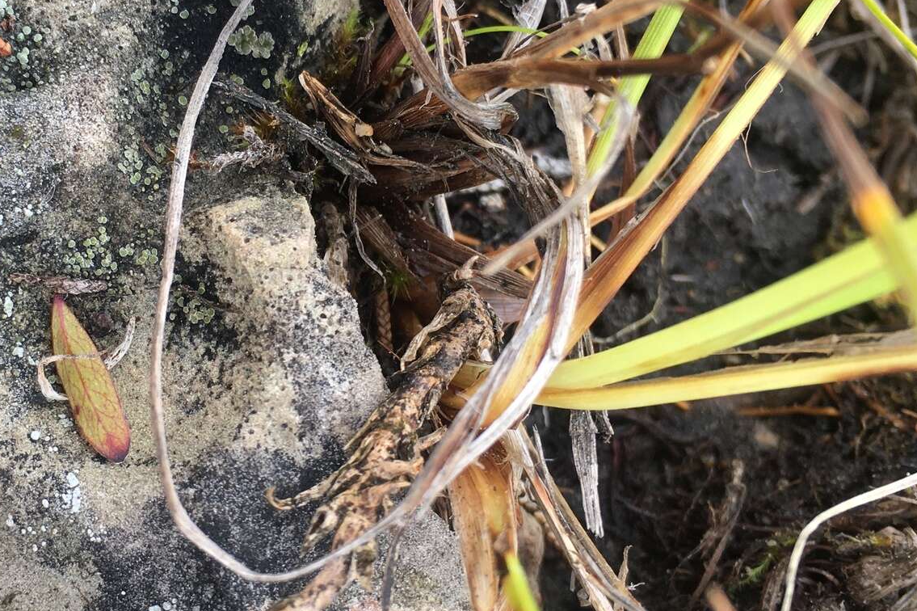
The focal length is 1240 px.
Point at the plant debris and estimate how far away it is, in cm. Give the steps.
Location: (89, 385)
Edge pixels: (54, 296), (119, 461)
Span in the image = sqrt((119 - 54)**2 + (461 - 296)**2) = 177 px
Physical span ~ 1.6 cm
Depth = focal length * physical span / span in the image = 1240 * 1.6 / 177 = 11.2 cm
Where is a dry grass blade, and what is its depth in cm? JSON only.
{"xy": [375, 469], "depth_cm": 10.4}
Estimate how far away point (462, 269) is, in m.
0.11
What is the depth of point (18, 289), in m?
0.11
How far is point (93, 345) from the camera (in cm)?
10.9
